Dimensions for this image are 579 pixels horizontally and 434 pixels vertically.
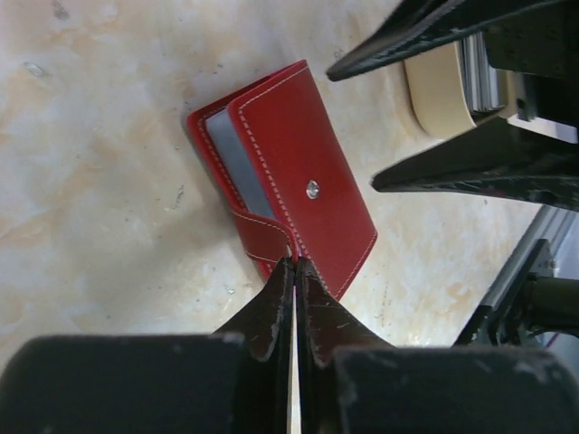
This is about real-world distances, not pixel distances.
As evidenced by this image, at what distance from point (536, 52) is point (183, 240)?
17.3 cm

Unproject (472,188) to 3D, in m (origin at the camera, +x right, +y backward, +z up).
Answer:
(0.085, -0.180, 0.013)

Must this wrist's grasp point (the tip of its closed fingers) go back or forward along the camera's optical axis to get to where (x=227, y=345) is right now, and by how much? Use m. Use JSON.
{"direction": "back", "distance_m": 0.116}

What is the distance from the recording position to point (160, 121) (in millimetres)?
167

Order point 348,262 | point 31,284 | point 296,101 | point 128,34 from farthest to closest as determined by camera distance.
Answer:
point 348,262 > point 296,101 > point 128,34 > point 31,284

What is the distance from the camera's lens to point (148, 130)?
0.163 m

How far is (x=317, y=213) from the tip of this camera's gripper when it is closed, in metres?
0.042

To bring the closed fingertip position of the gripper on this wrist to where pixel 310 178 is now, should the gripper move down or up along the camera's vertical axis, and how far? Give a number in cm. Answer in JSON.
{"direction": "up", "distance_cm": 3.7}

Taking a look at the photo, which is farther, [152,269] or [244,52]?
[244,52]

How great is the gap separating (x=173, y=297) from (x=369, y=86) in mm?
188

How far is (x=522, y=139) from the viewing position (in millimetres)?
181

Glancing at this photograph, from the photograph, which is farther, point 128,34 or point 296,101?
point 296,101

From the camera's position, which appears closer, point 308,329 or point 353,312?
point 308,329

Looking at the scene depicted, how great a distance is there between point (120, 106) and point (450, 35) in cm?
13.0

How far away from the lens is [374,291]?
0.885ft

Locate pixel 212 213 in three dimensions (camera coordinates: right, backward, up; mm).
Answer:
(-36, -184, 1)

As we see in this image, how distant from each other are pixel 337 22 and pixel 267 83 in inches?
4.17

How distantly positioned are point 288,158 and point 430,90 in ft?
0.524

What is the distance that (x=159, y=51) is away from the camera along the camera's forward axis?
0.546ft

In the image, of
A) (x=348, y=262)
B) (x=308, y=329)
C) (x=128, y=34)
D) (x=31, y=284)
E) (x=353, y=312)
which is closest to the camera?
(x=308, y=329)

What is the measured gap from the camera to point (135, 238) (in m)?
0.160

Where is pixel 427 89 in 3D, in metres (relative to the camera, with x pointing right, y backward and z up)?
(0.099, -0.279, 0.092)

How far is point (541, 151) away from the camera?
170 millimetres

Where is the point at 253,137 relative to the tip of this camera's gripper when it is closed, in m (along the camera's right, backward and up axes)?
(-0.016, -0.009, 0.051)

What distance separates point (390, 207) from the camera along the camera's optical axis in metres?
0.282

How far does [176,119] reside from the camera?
0.563ft

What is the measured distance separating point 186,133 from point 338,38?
0.127 m
